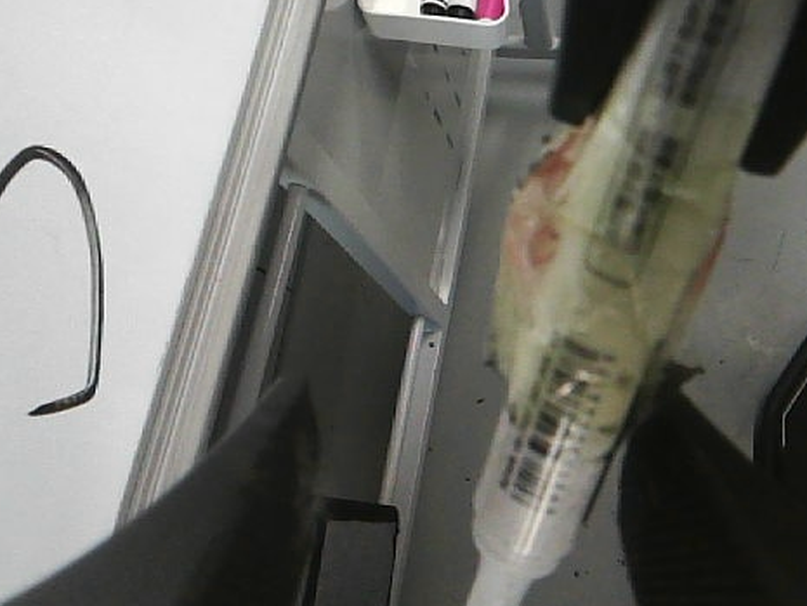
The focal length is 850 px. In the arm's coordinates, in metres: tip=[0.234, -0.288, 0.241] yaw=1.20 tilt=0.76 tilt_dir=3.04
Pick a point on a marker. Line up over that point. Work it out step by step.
Marker: at (613, 250)
Going straight down, the gripper lands at: (470, 439)
Offset right in the picture: about 0.021 m
Offset up in the picture: about 0.017 m
Picture right, in the arm's axes = (cos(yaw), sin(yaw)) = (cos(1.20), sin(1.20)) = (0.362, 0.932)
Picture up, in the arm's axes = (-sin(yaw), cos(yaw)) = (-0.932, 0.362)
Move = offset right * picture right + offset up * picture up = 0.021 * (0.362, 0.932) + 0.017 * (-0.932, 0.362) = (-0.008, 0.026) m
New position = tip + move = (0.234, -0.288) + (-0.008, 0.026) = (0.226, -0.262) m
Distance to move = sqrt((-0.008)^2 + 0.026^2) = 0.027 m
Lined up before moving (within 0.02 m)? 0.027 >= 0.02, so no
